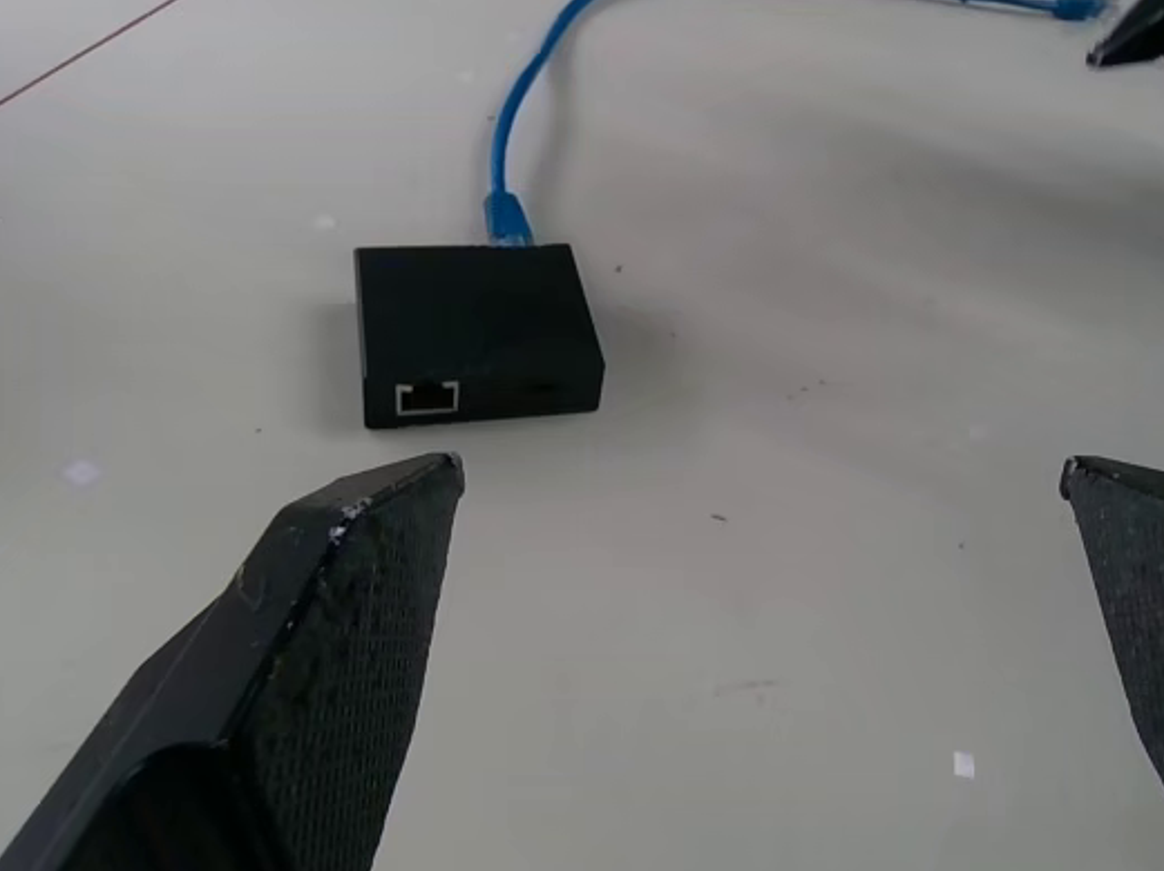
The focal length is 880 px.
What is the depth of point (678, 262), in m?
0.256
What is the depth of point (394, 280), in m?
0.208
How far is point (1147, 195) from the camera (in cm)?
33.5
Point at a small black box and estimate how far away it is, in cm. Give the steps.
Position in the image: (472, 331)
Endpoints: (359, 339), (591, 325)
Span in the image = √((591 - 359)² + (339 - 325)²) = 232 px
True span ≈ 5.3 cm
Distance = focal length · true span / span in the image = 880 · 5.3 / 232 = 20.1 cm
